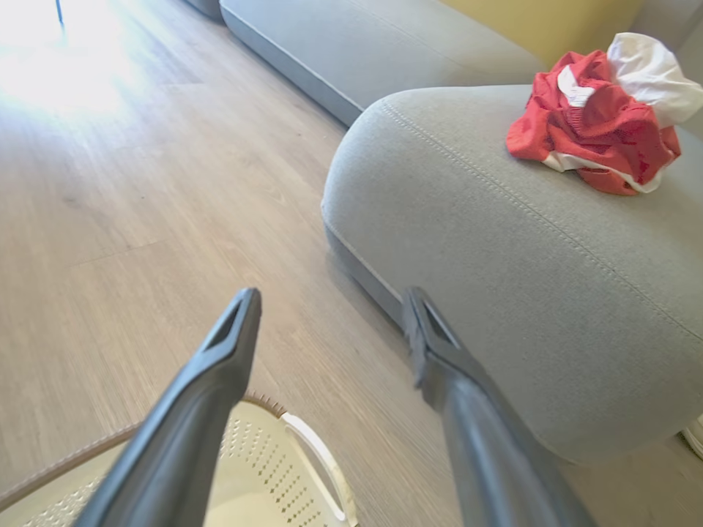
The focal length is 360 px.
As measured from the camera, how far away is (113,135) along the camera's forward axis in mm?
787

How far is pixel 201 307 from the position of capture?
0.577 meters

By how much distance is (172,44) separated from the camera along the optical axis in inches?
46.32

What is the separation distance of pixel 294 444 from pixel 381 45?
910 millimetres

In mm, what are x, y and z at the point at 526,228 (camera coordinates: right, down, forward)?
(197, -40, 406)

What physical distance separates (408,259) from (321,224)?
0.328 m

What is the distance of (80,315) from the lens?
508 millimetres

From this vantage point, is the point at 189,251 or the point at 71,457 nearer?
the point at 71,457

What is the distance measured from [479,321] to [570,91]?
0.956 feet

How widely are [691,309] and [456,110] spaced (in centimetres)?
35.8

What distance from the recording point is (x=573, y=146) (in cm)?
40.1

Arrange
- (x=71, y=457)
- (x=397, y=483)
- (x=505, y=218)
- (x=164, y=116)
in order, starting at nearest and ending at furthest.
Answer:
(x=71, y=457), (x=505, y=218), (x=397, y=483), (x=164, y=116)

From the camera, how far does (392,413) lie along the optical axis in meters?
0.556

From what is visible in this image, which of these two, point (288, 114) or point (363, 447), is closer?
point (363, 447)

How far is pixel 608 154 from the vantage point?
395 mm

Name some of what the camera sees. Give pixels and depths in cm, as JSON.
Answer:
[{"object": "basket", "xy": [264, 468], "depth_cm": 41.4}, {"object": "seat", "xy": [535, 257], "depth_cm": 40.3}, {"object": "clothing", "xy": [598, 124], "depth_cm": 38.9}]

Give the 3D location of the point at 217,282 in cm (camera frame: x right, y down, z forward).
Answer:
(-23.3, 3.3, 61.7)

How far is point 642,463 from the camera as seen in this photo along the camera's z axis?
0.633 meters
